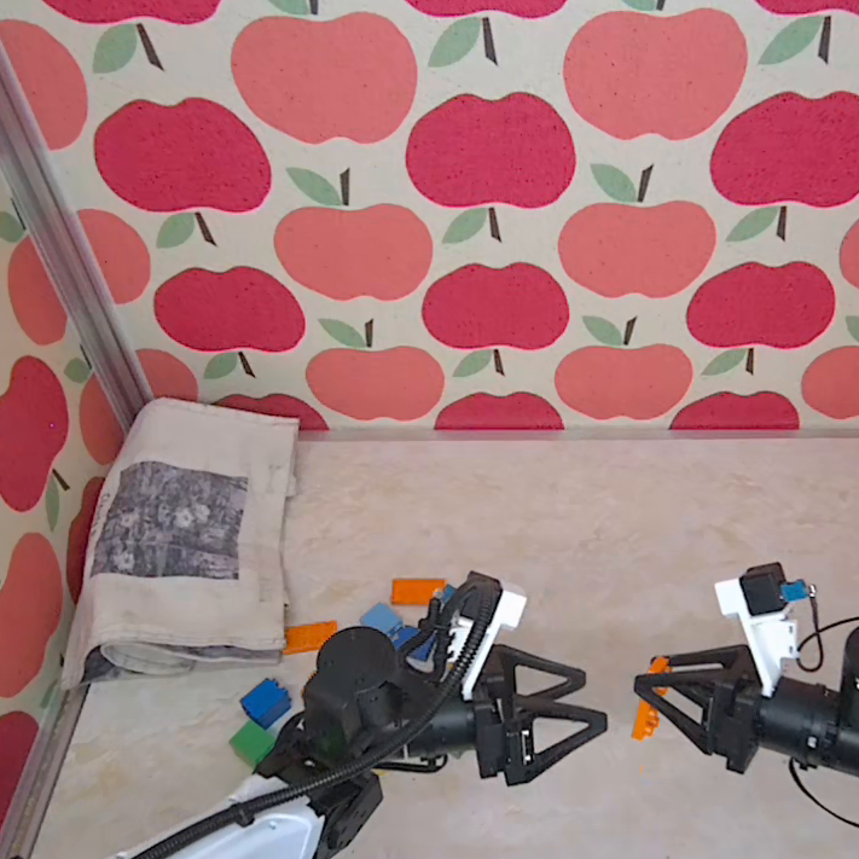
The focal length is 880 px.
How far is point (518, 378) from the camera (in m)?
1.216
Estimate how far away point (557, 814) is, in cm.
89.8
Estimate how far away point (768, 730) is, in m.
0.652
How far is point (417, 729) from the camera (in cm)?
57.3
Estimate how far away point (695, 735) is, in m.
0.679
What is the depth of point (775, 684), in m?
0.661
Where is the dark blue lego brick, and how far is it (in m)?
(263, 704), 0.952 m
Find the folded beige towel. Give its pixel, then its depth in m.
(184, 567), 1.021 m
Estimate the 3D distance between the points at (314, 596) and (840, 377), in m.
0.756
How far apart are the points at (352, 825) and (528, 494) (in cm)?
60.7
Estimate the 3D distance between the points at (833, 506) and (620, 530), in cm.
28.3
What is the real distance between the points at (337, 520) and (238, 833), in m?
0.634
